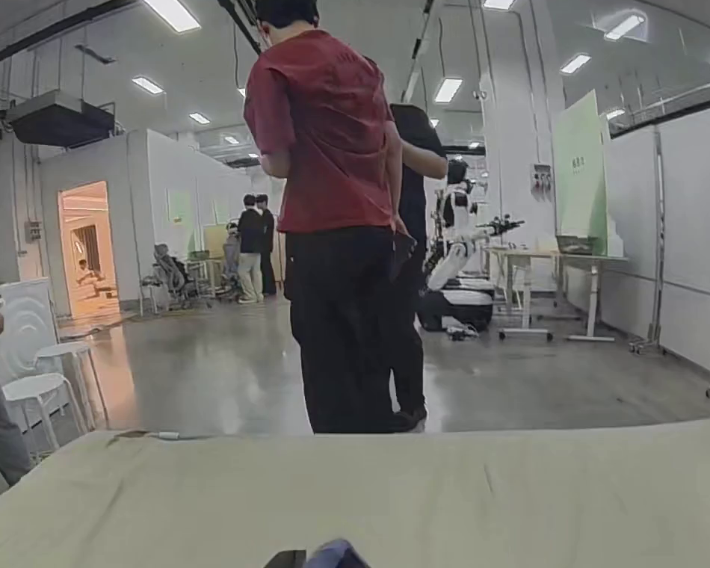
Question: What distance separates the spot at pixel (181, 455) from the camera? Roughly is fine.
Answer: About 71 centimetres

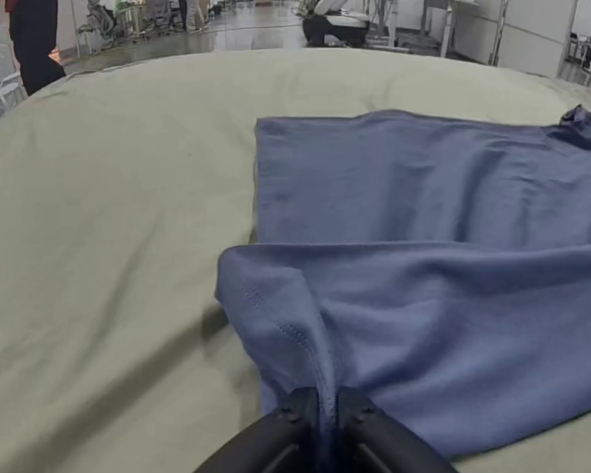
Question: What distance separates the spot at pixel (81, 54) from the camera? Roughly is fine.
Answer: About 498 centimetres

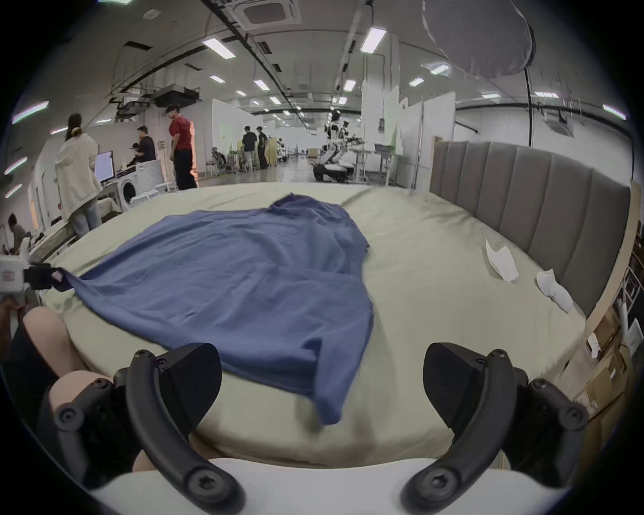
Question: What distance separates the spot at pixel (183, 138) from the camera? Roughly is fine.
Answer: About 198 centimetres

